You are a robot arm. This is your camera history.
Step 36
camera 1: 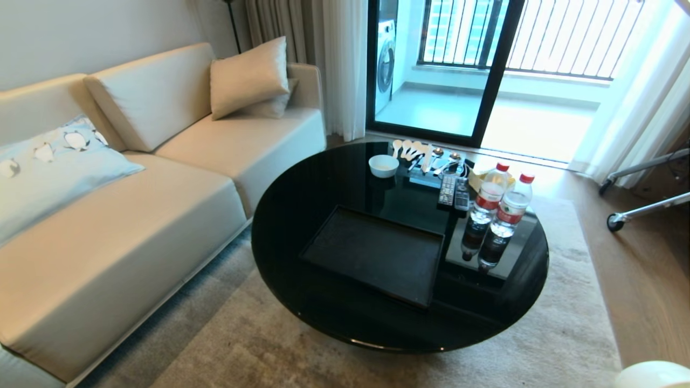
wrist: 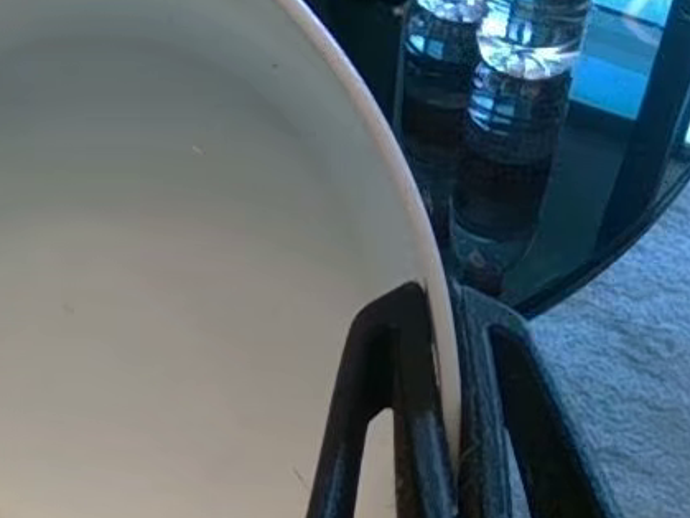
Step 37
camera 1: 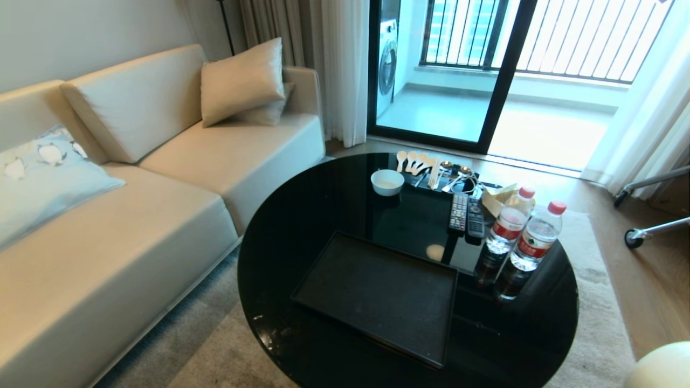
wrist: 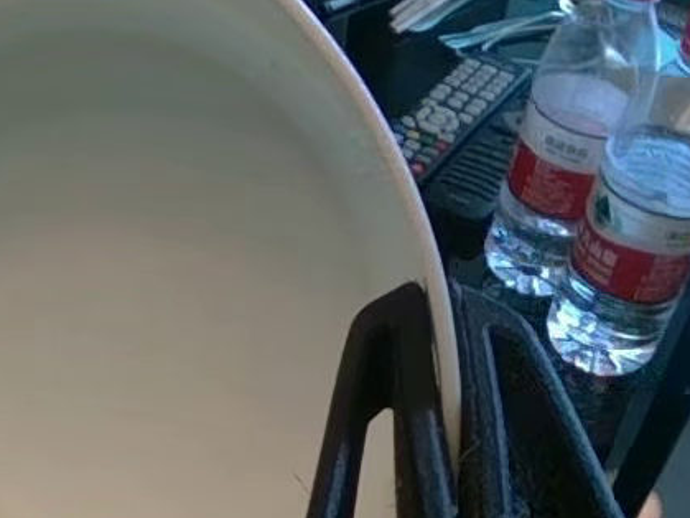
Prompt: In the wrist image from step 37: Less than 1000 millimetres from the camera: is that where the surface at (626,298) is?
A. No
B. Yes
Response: B

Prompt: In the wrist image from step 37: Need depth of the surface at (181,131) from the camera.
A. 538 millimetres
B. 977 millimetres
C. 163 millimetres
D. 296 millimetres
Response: C

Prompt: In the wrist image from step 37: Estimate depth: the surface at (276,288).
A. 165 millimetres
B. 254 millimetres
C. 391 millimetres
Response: A

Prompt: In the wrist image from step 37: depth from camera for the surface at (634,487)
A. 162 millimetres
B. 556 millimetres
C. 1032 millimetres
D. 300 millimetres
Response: B

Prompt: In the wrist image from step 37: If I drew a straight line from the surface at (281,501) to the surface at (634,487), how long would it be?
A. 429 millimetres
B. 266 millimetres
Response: A

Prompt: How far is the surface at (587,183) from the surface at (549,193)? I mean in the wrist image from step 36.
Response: 25 millimetres

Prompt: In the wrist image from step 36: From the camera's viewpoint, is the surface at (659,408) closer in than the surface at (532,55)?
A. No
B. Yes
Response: A

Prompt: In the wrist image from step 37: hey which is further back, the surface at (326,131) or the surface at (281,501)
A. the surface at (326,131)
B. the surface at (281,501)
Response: B

